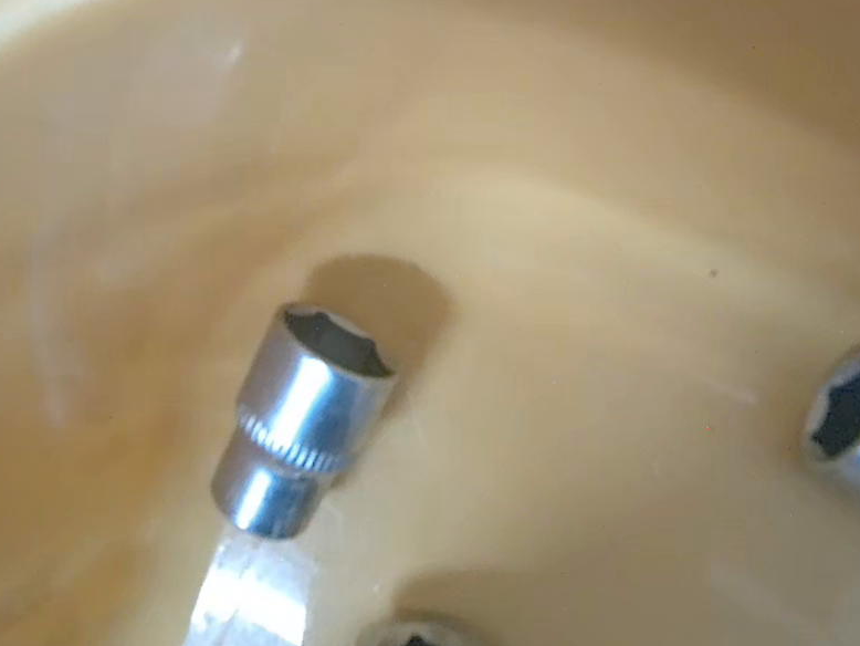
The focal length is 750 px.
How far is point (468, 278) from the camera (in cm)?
9.0
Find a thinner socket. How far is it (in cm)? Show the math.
Position in the image: (320, 378)
Endpoints: (244, 530), (348, 321)
Size in the image = √((348 − 244)² + (530 − 321)²) = 233 px
True size ≈ 2.6 cm
Distance = focal length × true size / size in the image = 750 × 2.6 / 233 = 8.4 cm
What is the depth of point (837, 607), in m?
0.09
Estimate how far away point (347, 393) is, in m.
0.08
